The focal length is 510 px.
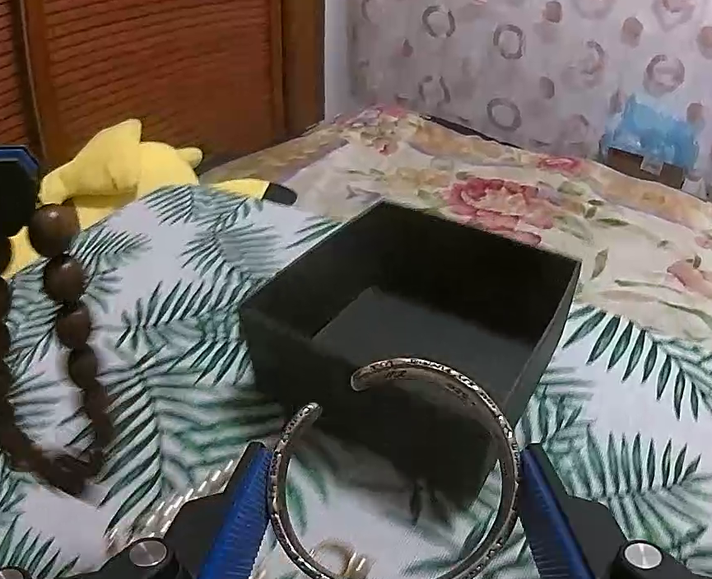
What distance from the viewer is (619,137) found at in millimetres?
1690

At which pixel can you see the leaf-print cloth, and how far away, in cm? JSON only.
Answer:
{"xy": [686, 450], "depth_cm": 21.3}

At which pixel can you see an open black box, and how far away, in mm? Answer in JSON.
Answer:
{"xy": [423, 310], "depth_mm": 308}

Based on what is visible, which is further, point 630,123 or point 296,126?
point 630,123

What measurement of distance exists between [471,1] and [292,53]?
939 mm

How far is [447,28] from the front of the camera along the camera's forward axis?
6.352 ft

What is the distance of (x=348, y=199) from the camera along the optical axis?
108.9 centimetres

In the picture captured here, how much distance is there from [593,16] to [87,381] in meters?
2.073

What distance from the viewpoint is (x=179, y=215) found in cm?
43.9

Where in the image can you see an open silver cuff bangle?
(398,491)

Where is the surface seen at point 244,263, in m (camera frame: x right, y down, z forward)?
(-0.081, -0.019, 0.366)

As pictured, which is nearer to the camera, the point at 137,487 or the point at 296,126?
the point at 137,487

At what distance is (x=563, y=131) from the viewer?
1901 millimetres

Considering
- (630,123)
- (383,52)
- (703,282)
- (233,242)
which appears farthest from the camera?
(383,52)

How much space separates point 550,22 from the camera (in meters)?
1.701

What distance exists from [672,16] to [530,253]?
6.169 feet

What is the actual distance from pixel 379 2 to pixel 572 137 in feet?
3.411

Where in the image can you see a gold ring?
(345,561)

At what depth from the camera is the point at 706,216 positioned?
1070mm

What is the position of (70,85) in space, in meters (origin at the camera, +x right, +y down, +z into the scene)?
(-0.569, -0.411, 0.833)

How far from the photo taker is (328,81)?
2391mm
